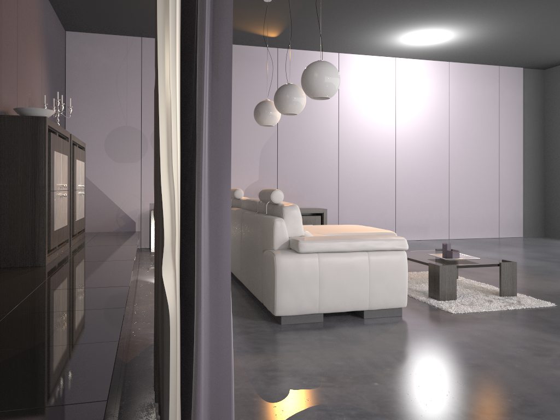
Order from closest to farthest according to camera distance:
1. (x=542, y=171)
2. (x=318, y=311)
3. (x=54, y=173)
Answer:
1. (x=318, y=311)
2. (x=54, y=173)
3. (x=542, y=171)

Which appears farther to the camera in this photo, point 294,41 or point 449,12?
point 294,41

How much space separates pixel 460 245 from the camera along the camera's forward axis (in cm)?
729

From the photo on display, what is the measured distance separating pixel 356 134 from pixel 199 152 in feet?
21.5

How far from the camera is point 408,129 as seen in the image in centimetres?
798

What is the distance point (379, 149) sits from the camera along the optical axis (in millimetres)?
7844

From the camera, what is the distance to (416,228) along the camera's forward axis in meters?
8.01

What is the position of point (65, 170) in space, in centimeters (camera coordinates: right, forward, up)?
(-185, 418, 13)

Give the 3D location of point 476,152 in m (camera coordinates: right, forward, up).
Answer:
(3.37, 8.32, 0.57)

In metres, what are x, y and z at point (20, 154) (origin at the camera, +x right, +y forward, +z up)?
(-1.84, 3.44, 0.22)

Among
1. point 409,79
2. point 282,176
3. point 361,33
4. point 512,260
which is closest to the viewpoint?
point 512,260

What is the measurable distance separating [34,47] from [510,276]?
16.0 ft

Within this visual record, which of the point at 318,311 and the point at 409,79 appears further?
the point at 409,79

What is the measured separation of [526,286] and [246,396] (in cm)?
323

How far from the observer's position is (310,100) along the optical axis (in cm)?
754

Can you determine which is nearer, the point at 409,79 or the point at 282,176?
the point at 282,176

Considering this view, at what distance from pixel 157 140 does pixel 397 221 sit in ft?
21.1

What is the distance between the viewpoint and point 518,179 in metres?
8.54

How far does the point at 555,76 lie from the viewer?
8.48 meters

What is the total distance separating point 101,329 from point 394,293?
6.45ft

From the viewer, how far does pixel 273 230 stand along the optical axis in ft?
10.5

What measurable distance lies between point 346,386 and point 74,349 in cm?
114

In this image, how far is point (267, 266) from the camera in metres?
3.17
